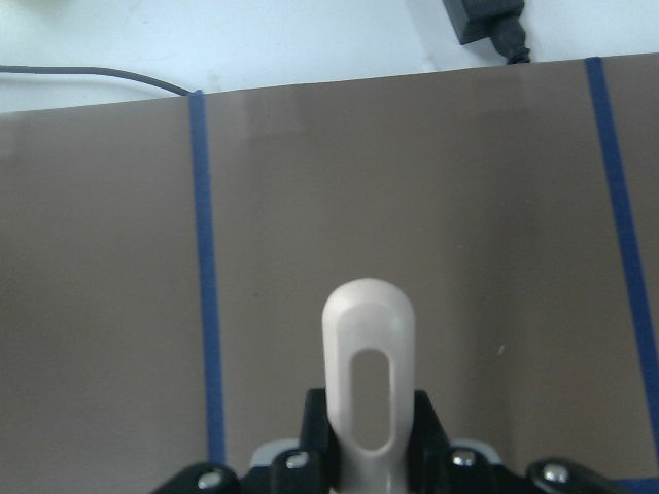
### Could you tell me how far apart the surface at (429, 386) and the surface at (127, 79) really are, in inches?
13.0 inches

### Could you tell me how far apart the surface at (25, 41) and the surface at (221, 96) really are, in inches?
9.1 inches

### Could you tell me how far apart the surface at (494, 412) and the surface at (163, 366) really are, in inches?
7.3 inches

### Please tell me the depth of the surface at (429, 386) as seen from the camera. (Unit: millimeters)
261 millimeters

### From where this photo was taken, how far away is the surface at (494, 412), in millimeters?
256 millimeters

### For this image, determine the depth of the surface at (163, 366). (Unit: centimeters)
27.4 centimeters

